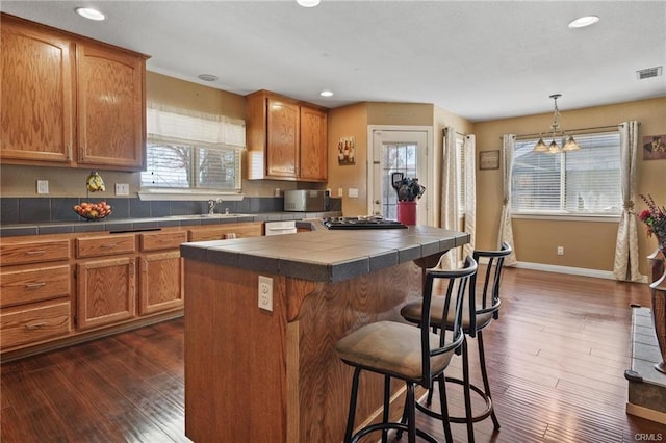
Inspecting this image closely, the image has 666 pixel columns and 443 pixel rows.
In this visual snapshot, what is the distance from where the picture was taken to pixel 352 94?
4.66 m

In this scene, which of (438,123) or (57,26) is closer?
(57,26)

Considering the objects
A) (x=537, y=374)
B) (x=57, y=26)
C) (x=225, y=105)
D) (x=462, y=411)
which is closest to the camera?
(x=462, y=411)

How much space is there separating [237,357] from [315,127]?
423cm

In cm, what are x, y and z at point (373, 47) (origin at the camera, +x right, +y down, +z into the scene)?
(36, -156, 324)

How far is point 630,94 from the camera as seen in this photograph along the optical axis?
4621 mm

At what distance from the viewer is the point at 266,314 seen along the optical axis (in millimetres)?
1301

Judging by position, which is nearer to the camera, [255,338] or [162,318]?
[255,338]

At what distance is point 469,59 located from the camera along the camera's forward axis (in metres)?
3.53

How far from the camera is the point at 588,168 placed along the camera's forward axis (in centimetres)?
536

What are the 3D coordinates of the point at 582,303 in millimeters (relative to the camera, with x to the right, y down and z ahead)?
(2726, 894, 3971)

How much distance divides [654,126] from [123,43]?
6.28m

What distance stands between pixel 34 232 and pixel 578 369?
3869 millimetres

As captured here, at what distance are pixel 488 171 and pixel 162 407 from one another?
5.92 m

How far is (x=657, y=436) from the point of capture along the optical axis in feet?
5.81

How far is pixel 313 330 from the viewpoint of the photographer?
146 cm

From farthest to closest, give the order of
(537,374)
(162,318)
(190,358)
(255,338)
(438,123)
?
(438,123), (162,318), (537,374), (190,358), (255,338)

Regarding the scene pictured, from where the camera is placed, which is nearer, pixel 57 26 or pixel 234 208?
pixel 57 26

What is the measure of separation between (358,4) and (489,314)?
2182mm

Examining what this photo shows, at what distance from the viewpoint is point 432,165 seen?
5.13m

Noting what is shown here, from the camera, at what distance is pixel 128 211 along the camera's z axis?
3.62 m

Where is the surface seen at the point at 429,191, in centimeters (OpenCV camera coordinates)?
(138, -43, 521)

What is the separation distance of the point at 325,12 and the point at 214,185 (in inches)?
98.3
